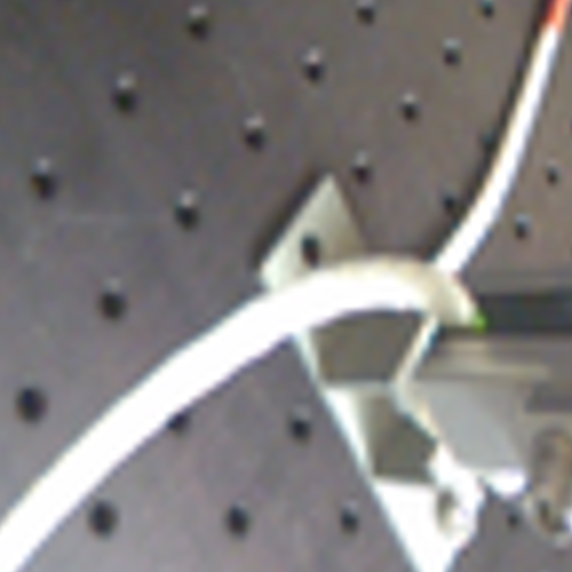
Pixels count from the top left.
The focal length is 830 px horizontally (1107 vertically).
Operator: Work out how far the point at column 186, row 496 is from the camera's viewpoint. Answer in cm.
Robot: 18.5cm
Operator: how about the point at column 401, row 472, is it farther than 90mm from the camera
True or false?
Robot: true
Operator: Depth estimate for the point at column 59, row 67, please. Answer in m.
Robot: 0.174m
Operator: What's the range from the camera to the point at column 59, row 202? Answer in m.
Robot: 0.172m
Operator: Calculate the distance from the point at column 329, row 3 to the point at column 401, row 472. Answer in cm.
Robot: 9.5cm
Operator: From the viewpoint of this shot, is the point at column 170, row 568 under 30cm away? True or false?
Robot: true
